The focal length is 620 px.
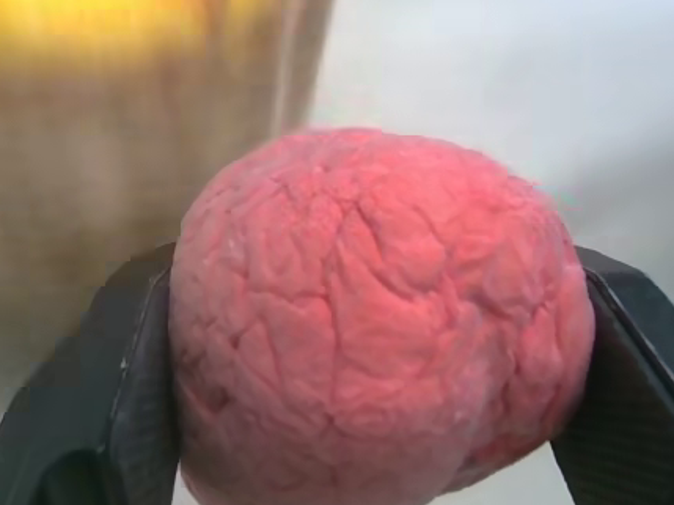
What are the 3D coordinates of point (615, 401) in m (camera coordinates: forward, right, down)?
(0.071, 0.030, 0.016)

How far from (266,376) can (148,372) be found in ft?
0.042

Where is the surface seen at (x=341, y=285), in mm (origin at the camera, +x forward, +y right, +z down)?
(63, 0, 3)

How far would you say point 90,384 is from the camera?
0.198 ft

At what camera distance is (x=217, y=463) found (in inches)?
2.73

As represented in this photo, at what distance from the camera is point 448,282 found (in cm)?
6.4

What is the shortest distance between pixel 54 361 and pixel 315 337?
0.091 ft

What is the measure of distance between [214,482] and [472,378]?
3.1 cm

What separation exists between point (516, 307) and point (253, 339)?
0.027 meters

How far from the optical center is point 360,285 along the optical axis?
6.3cm

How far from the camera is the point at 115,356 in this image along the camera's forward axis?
0.063 meters

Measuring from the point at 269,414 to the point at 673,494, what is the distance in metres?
0.041

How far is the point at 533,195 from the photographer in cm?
7.6

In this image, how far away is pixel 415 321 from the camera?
2.46 inches

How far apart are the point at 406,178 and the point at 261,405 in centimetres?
2.8

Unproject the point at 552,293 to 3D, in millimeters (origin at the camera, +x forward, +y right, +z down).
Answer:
(69, 23, 4)

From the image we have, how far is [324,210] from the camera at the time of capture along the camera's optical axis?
6.5 centimetres

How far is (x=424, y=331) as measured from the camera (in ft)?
0.205
